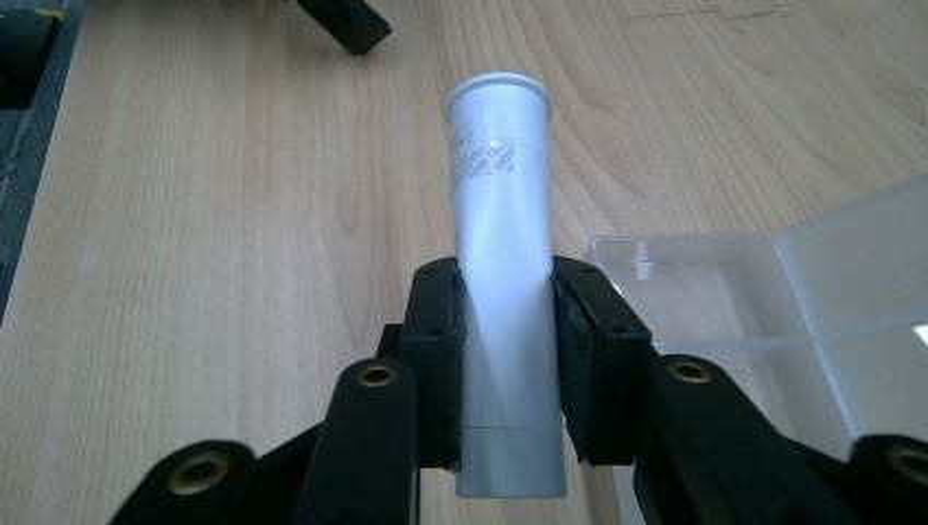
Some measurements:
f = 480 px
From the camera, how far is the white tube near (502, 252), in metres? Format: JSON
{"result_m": 0.089}

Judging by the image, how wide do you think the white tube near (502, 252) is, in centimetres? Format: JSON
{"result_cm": 1.6}

